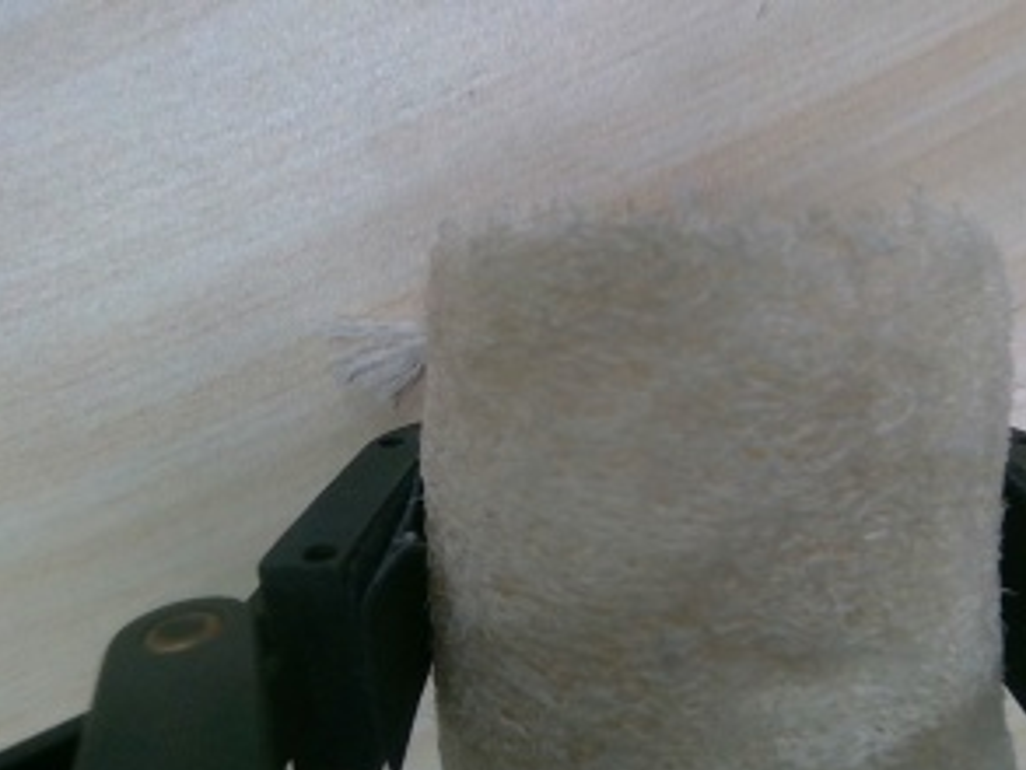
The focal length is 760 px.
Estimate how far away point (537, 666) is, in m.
0.067
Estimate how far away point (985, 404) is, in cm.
6.8
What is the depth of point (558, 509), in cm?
6.5
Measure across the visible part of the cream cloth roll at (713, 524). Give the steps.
Real size ≈ 5.4 cm
Endpoints: (430, 530), (1000, 518)
Apparent size = √((1000 − 430)² + (530 − 518)²) = 570 px
